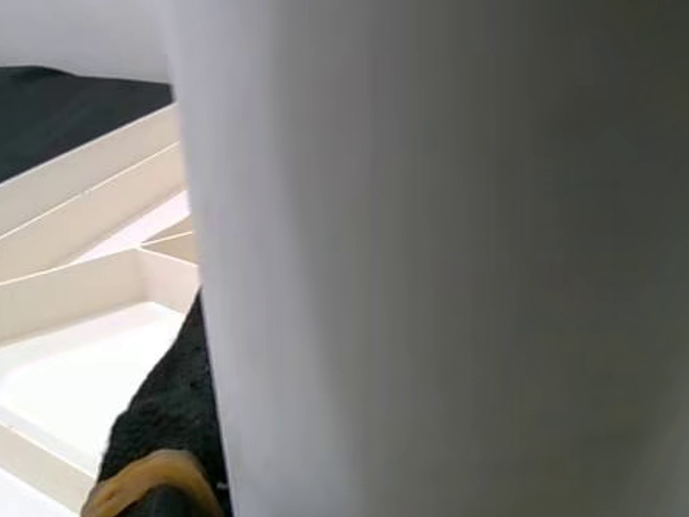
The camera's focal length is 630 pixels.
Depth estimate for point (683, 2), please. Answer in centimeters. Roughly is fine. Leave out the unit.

4

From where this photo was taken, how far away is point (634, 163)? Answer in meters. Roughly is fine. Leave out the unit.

0.04

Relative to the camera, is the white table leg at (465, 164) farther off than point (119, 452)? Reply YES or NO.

NO

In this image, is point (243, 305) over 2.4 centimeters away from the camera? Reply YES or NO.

YES

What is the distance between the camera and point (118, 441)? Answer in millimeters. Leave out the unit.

71

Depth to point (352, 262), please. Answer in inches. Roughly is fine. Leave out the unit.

2

